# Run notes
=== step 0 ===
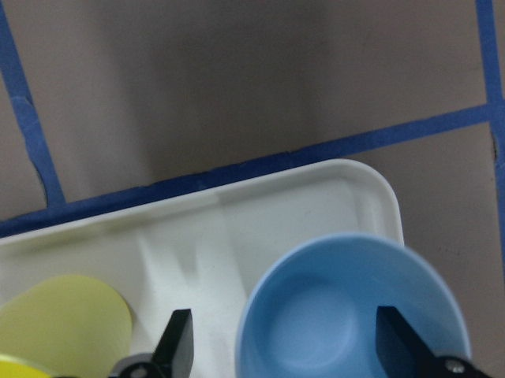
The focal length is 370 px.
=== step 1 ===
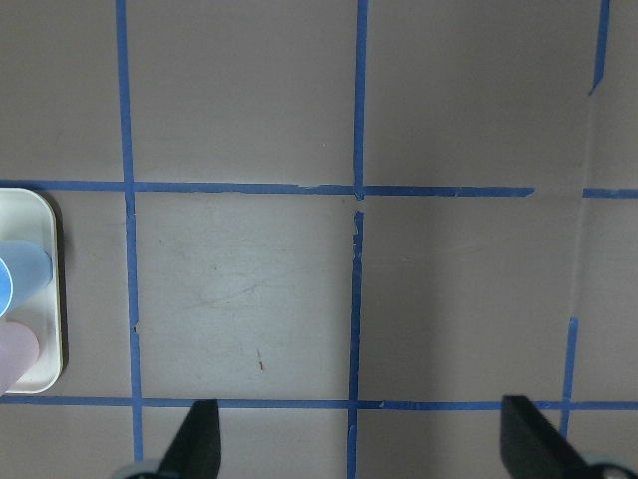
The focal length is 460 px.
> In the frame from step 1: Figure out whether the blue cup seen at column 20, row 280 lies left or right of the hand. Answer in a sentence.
For the blue cup seen at column 20, row 280, it's left.
